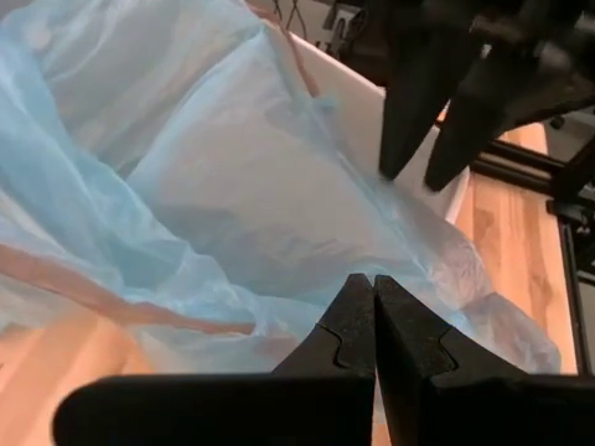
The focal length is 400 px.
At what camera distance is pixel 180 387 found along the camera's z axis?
3.6 centimetres

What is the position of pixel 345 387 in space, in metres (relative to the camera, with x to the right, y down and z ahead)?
(0.004, 0.014, 0.035)

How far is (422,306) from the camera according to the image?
0.267 feet

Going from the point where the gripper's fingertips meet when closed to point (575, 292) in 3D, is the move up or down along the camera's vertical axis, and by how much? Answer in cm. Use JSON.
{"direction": "down", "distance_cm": 7.6}

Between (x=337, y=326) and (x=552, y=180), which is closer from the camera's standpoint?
(x=337, y=326)

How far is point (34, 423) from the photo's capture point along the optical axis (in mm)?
371

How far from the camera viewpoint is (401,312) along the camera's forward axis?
80 millimetres

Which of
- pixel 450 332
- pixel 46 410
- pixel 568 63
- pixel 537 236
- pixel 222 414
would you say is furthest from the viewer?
pixel 537 236

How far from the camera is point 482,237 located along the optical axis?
547 millimetres

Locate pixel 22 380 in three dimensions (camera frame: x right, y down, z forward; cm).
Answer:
(-24.9, 14.4, 38.9)

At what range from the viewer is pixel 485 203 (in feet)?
1.90

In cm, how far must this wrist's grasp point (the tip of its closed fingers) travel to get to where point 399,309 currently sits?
2.6

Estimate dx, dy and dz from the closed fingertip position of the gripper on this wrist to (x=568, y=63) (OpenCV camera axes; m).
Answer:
(0.097, -0.090, 0.056)

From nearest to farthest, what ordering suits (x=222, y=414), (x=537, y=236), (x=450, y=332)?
1. (x=222, y=414)
2. (x=450, y=332)
3. (x=537, y=236)

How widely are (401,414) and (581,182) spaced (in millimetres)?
645

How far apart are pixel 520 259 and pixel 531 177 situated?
0.496ft

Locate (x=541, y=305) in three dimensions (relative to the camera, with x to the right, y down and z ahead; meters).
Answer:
(0.321, 0.109, 0.496)

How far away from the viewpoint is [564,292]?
0.51 metres

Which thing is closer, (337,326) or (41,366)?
(337,326)

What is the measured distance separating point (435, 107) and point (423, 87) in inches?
0.41

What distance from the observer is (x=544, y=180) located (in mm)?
600

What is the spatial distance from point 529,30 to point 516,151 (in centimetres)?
52.0

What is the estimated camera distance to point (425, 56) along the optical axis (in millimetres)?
164

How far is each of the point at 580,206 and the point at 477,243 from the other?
0.21 meters

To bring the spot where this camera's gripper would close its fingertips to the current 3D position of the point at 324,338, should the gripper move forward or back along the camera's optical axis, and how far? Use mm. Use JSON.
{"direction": "back", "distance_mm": 38}

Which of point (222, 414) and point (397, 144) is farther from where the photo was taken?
point (397, 144)
